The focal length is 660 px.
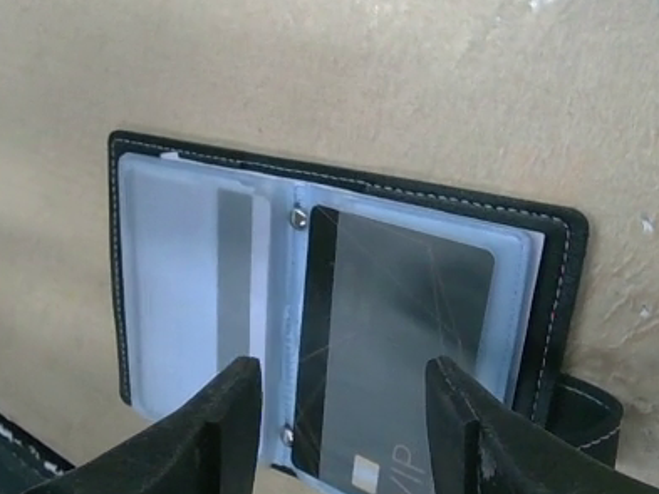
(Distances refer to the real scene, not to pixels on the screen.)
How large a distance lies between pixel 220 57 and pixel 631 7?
0.112 meters

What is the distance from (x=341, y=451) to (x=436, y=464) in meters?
0.068

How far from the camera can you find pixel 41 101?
0.250 meters

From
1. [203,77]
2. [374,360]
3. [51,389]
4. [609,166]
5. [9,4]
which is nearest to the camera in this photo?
[609,166]

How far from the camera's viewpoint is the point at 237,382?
0.401 feet

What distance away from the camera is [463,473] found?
9.6cm

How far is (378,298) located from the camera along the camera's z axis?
0.566ft

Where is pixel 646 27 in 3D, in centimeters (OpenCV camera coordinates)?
(6.4, -4.5, 13.5)

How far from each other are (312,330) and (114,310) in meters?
0.093

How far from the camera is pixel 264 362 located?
19.9cm

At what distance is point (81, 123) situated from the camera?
0.785 ft

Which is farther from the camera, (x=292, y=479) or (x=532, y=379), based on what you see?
(x=292, y=479)

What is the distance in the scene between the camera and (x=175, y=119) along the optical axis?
0.700 ft

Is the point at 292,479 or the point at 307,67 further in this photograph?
the point at 292,479

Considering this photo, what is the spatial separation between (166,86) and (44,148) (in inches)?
2.83

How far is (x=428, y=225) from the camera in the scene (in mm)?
161

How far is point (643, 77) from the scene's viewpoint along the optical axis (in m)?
0.137

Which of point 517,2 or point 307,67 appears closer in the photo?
point 517,2

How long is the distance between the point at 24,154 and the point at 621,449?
0.234m

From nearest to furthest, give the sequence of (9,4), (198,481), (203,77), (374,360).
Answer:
(198,481), (374,360), (203,77), (9,4)

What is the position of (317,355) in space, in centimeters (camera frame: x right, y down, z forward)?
(-0.3, 3.1, 18.7)

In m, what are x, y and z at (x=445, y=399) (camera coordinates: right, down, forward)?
(0.021, 0.027, 0.116)

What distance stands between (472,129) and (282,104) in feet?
0.188
